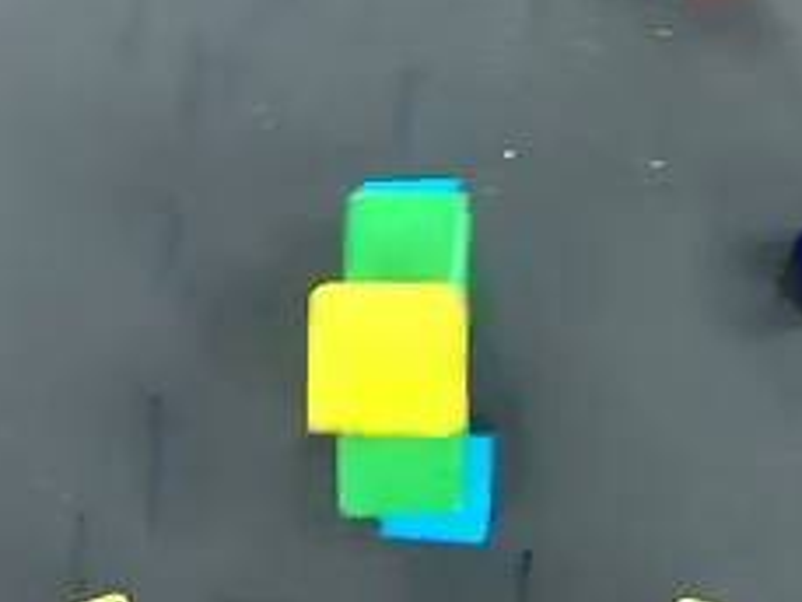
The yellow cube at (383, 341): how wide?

0.032 m

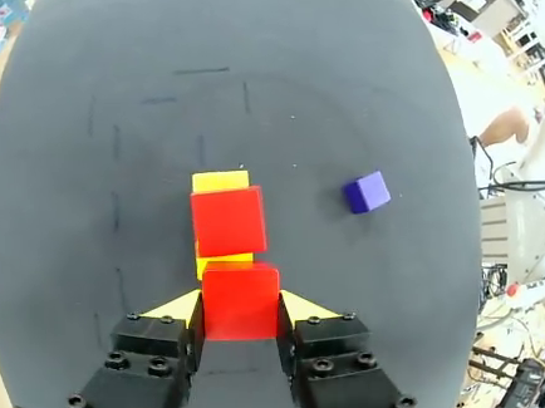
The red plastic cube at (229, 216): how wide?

0.031 m

